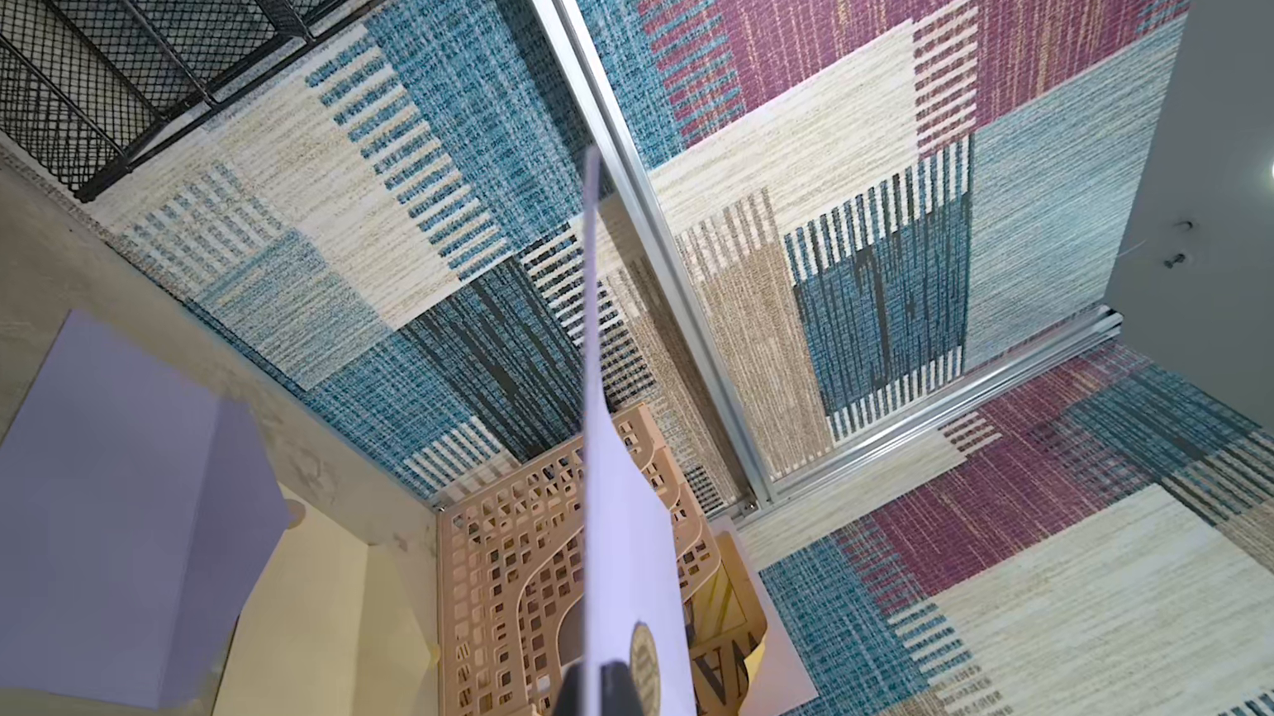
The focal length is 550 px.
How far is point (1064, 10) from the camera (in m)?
0.511
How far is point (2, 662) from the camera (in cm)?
25.1
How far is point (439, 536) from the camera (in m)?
0.652
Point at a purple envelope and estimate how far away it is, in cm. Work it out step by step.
Pixel: (125, 519)
Edges: (38, 688), (195, 384)
Apparent size = sqrt((195 - 38)**2 + (688 - 384)**2) = 342 px
True size ~ 21.7 cm
Distance = focal length * true size / apparent size = 550 * 21.7 / 342 = 34.9 cm
